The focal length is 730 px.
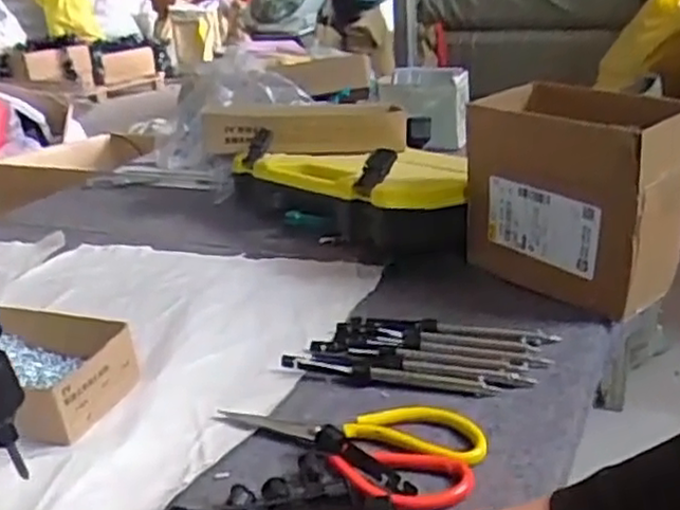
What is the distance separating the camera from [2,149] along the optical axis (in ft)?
7.638

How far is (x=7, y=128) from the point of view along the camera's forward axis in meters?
2.289

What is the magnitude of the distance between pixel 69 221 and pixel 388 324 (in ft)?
2.013

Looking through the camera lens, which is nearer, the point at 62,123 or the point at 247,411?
the point at 247,411

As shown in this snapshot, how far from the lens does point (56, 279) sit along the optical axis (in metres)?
0.895

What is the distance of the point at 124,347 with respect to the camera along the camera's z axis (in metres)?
0.635

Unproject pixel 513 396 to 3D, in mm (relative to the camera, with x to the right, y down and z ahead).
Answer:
(142, 116, 601)

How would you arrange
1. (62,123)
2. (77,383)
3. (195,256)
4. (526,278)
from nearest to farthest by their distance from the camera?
(77,383) → (526,278) → (195,256) → (62,123)

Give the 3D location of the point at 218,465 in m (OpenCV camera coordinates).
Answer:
(-0.091, 0.157, 0.542)

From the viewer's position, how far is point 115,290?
859 millimetres

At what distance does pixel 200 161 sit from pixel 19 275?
388mm

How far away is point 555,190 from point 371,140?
0.437 metres

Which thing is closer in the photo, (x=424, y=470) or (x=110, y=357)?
(x=424, y=470)

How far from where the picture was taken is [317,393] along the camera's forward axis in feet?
2.069

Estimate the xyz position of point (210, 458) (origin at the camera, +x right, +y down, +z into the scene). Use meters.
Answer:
(-0.099, 0.156, 0.554)

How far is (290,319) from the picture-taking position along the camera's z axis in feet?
2.469

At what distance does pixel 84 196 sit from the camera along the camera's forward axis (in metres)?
1.226

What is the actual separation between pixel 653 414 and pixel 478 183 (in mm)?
1155

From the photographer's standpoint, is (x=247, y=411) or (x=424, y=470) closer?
(x=424, y=470)

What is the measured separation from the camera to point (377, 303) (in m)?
0.760

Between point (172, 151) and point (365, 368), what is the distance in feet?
2.500

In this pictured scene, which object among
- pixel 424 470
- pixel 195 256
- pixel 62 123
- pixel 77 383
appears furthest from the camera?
pixel 62 123

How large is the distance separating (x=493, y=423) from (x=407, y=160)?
0.515 metres
